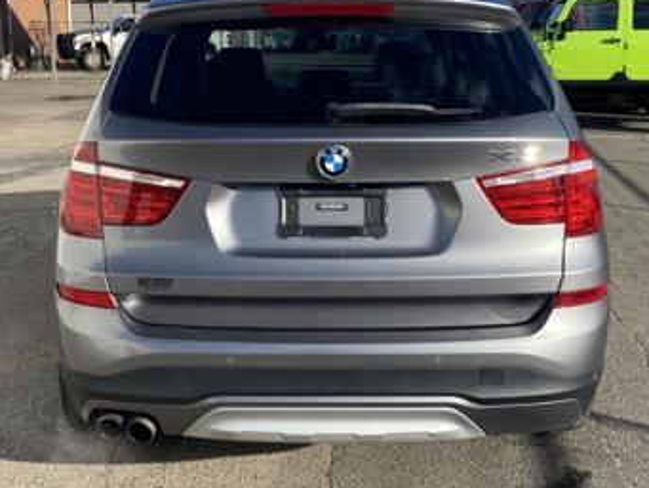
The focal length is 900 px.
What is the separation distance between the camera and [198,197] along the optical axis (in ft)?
8.80

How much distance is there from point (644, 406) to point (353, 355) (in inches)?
74.0

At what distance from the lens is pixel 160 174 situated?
2690 mm

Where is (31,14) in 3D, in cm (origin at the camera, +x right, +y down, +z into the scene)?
(-1274, -996, 3807)

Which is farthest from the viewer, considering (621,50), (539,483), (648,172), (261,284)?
(621,50)

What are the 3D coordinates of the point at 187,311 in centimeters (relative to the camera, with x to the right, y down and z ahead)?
(-42, 20, 274)

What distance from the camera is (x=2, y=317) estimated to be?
5107mm

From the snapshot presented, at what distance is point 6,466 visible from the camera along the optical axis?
3.50 m

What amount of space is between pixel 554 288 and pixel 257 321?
91cm

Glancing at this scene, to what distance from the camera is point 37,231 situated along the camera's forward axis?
6.99 meters

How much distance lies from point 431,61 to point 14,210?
5747mm

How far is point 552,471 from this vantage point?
3461mm

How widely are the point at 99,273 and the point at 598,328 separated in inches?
62.0

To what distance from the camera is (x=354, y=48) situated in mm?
3002

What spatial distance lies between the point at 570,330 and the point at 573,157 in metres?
0.54

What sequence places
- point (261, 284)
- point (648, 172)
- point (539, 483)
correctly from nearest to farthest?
point (261, 284) → point (539, 483) → point (648, 172)

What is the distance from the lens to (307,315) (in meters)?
2.73

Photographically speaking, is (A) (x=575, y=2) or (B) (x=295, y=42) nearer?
(B) (x=295, y=42)

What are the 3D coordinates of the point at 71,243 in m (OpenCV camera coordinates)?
(-0.80, 0.00, 2.82)

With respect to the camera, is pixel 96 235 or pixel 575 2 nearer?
pixel 96 235

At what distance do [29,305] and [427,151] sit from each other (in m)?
3.37

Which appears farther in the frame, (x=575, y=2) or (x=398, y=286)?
(x=575, y=2)

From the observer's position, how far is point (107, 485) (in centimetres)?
336
